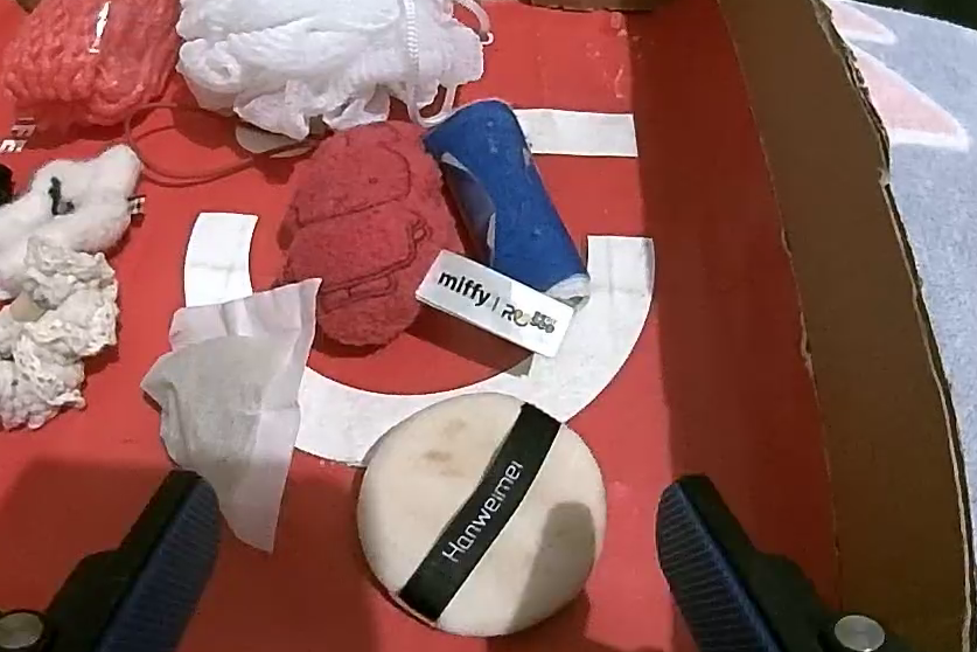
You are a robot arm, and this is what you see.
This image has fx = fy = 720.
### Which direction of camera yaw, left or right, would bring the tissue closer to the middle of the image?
Left.

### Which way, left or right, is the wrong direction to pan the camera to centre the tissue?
Right.

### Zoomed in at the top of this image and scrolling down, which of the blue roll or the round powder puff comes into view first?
The blue roll.

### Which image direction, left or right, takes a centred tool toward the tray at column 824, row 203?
Right.

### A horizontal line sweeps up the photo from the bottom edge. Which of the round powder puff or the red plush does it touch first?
The round powder puff.

